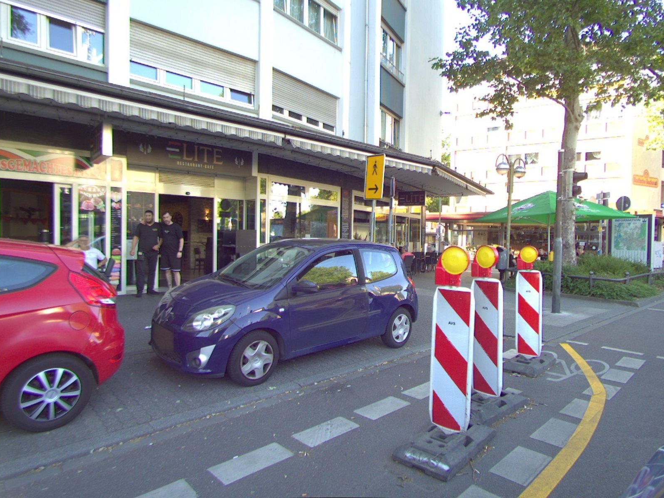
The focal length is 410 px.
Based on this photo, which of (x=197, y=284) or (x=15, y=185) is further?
(x=15, y=185)

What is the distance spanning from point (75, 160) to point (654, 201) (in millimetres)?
35960

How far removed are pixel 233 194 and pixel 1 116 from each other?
5.02 meters

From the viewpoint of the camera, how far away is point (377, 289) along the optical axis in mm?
5392

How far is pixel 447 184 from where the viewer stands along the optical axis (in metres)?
17.5

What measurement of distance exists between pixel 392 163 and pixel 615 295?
6.44 m

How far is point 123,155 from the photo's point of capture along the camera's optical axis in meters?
8.78

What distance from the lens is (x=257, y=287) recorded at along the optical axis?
438 centimetres

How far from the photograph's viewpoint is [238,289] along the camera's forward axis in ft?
14.4

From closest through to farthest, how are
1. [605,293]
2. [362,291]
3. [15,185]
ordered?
[362,291] → [605,293] → [15,185]

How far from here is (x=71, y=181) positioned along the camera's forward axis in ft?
26.9

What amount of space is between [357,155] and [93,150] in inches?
227

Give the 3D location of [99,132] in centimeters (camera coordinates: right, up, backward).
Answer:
(-423, 204, -755)

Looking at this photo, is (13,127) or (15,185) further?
(15,185)

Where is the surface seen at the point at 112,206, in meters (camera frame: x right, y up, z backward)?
(-4.55, 0.85, -8.64)

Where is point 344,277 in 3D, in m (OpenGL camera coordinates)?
(0.17, -0.37, -5.65)

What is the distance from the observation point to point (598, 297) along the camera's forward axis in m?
10.3

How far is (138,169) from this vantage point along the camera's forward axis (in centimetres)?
965

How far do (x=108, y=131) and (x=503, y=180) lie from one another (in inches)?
1220

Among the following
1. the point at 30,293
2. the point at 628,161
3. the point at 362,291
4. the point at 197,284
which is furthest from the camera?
the point at 628,161

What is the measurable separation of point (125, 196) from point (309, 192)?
5396 mm

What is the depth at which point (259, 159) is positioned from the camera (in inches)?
427

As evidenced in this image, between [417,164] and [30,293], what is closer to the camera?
[30,293]
